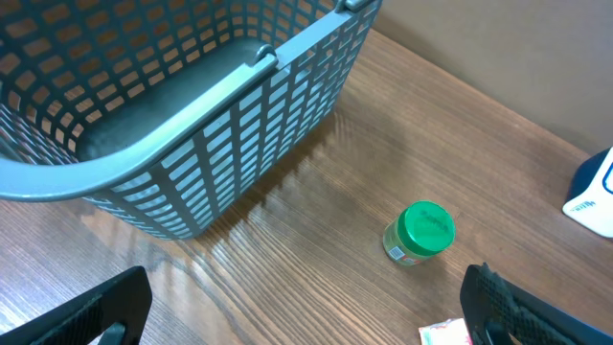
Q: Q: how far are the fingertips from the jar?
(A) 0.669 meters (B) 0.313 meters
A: B
